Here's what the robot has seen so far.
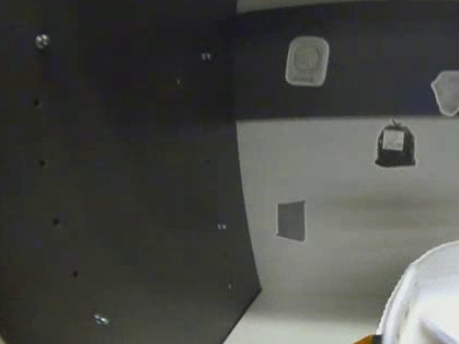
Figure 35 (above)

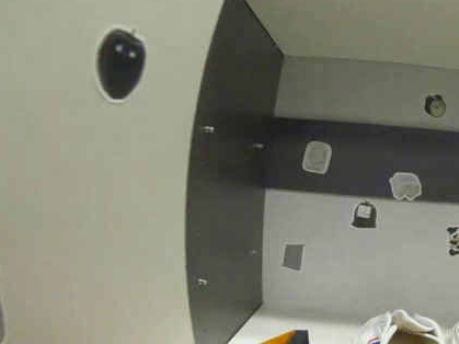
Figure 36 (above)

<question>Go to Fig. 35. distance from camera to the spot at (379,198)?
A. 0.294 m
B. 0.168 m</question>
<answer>A</answer>
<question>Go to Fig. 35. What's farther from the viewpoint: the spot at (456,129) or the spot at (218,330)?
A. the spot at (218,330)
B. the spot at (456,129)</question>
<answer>A</answer>
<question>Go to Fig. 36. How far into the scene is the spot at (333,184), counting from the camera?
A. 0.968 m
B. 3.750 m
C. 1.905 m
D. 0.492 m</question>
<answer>D</answer>
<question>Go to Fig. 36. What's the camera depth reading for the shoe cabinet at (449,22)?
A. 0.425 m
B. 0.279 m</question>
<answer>B</answer>
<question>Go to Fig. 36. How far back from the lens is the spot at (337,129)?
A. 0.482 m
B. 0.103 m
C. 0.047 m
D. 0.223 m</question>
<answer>A</answer>
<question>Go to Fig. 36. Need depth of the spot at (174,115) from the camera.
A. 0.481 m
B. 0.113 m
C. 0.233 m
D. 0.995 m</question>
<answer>C</answer>
